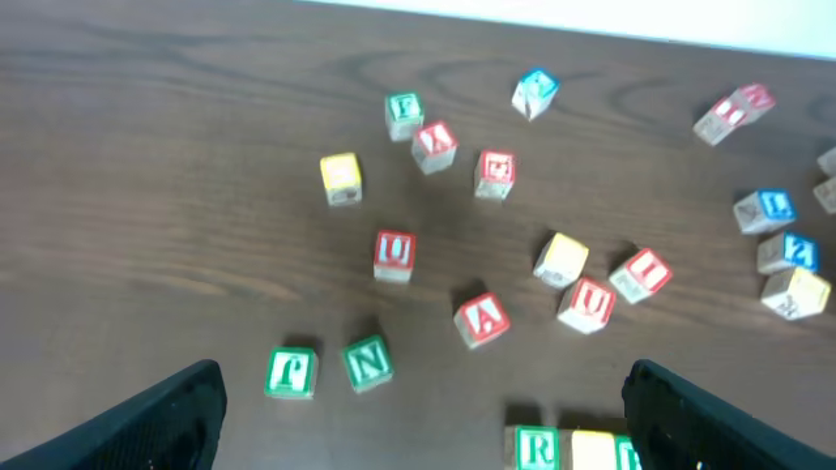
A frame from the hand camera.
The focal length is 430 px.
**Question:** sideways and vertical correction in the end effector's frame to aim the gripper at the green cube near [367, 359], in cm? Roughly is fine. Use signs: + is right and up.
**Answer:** -4, -14

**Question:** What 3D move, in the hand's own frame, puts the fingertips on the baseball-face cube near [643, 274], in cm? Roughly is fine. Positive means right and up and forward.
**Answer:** 18, -11, 23

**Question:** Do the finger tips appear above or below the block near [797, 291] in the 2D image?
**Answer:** below

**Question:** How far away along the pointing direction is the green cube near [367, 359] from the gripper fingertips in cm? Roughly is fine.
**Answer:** 16

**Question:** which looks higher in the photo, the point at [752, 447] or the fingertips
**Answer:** the fingertips

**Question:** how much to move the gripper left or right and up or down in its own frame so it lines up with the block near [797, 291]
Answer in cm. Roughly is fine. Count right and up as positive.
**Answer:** 32, -13

